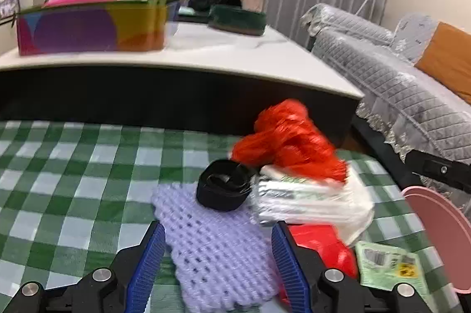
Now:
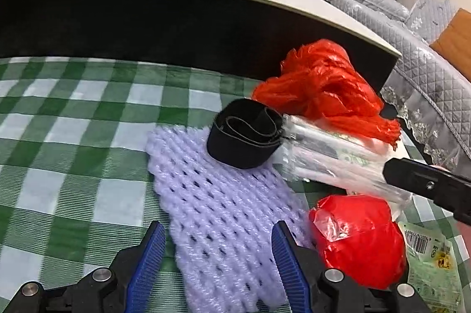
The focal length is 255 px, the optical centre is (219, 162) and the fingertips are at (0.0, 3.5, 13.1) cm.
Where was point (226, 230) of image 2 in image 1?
[209, 254]
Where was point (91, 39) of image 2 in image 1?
[101, 110]
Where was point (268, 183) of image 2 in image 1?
[243, 221]
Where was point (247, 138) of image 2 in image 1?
[224, 190]
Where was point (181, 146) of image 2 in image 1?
[177, 198]
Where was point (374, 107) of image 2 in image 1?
[325, 153]
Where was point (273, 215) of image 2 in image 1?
[245, 244]
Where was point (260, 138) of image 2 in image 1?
[234, 189]
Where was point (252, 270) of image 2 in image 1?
[228, 280]
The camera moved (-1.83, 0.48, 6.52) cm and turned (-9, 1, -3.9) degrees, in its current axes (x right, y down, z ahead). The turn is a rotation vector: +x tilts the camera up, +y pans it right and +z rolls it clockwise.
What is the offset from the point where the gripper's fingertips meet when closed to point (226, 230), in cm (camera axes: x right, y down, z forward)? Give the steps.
Match in image 1: (209, 254)
Lens distortion: small
Corrected for the turn = (209, 254) rotated by (9, -1, 3.9) degrees = (200, 210)
Disparity in x = 200 − 226 = -26 px
Pixels from centre = 200 − 219 = -19 px
Depth = (focal length × move right − pixels from centre × move ahead) ÷ disparity = (255 × (-1.83) − (-19) × 6.52) ÷ (-26) = (-466.65 − (-123.88)) ÷ (-26) = -342.77 ÷ (-26) = 13.2 cm
Right of the camera = (x − centre x) × depth ÷ focal length = (226 − 219) × 13.2 ÷ 255 = 0.4 cm
Down from the camera = (y − centre y) × depth ÷ focal length = (230 − 162) × 13.2 ÷ 255 = 3.5 cm
Offset = (right, down, depth) − fingertips = (0.4, 3.5, 13.2) − (0.0, 3.5, 13.1) = (0.4, 0.0, 0.1) cm
If I closed now, would that point be between the fingertips? yes
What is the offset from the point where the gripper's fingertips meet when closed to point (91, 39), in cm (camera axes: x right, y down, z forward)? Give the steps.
Match in image 1: (101, 110)
Lens distortion: too large to triangulate
Depth by eye ≈ 22.7 cm
Right of the camera ≈ -13.8 cm
Down from the camera ≈ -13.3 cm
Offset = (right, down, depth) − fingertips = (-13.8, -13.3, 22.7) − (0.0, 3.5, 13.1) = (-13.8, -16.8, 9.6) cm
If I closed now, would that point be between the fingertips? no
